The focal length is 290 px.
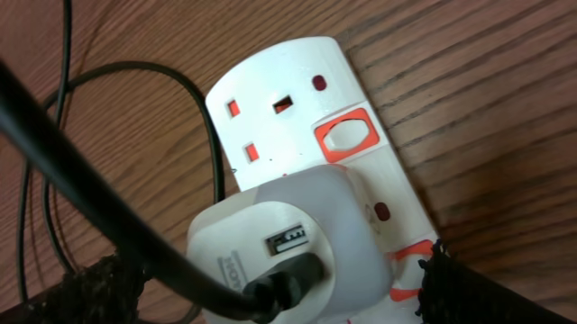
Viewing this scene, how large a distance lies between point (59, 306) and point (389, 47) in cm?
14.2

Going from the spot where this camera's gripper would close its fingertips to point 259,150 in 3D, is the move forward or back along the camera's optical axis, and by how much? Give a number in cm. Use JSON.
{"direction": "forward", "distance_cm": 3.3}

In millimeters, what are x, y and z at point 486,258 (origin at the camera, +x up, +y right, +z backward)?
(-39, 79, -114)

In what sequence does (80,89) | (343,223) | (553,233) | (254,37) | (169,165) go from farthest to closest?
(80,89) → (169,165) → (254,37) → (553,233) → (343,223)

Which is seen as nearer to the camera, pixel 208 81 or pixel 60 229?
pixel 208 81

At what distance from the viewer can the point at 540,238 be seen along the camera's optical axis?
107 mm

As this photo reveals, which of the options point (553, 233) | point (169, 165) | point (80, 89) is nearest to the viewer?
point (553, 233)

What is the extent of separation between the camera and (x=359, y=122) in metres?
0.114

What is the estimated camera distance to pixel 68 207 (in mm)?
229

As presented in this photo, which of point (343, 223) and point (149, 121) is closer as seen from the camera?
point (343, 223)

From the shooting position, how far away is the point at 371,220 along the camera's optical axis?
0.087m

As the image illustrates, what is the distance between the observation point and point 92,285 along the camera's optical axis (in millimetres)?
70

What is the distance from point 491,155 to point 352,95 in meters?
0.059

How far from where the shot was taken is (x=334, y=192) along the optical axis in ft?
0.276

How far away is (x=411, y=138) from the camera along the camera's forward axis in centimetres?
12.6

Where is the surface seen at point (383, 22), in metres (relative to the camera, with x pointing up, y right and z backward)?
(0.062, 0.044, -0.131)

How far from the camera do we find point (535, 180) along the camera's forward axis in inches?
4.24

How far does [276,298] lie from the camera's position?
61 millimetres

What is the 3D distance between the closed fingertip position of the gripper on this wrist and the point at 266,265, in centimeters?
0.9

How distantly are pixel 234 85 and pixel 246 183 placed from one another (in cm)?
4.5

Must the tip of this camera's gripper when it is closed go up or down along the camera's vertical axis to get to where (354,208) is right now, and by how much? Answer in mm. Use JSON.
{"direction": "up", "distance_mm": 21}

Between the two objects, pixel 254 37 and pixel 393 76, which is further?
pixel 254 37

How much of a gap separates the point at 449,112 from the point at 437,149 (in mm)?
16

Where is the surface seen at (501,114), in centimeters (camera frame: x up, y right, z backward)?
(1.8, 8.4, -11.2)

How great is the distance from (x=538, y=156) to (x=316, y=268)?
0.316 ft

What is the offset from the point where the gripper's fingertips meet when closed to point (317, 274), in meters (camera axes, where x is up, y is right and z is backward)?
(0.005, 0.008, 0.020)

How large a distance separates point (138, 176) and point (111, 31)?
4.21 inches
